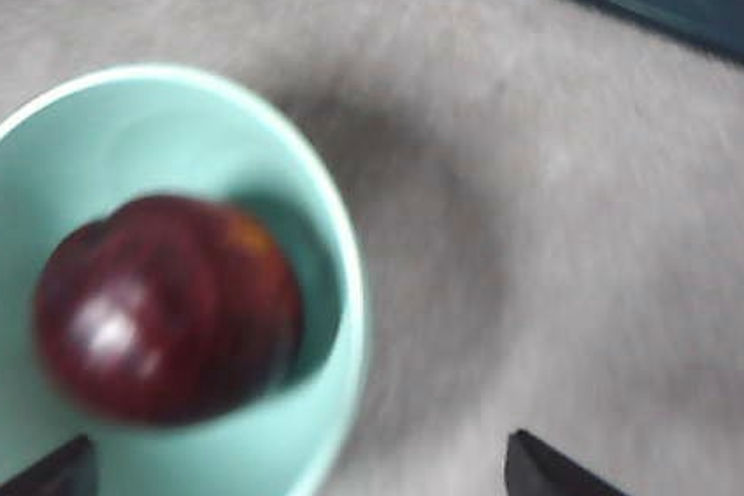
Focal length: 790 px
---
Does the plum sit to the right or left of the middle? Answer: left
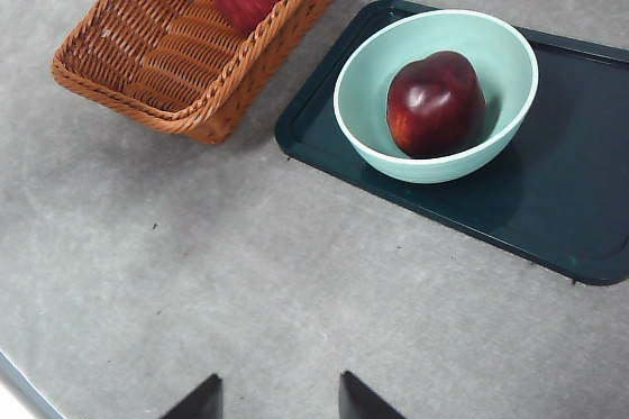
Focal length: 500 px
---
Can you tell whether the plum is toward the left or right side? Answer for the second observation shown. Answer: right
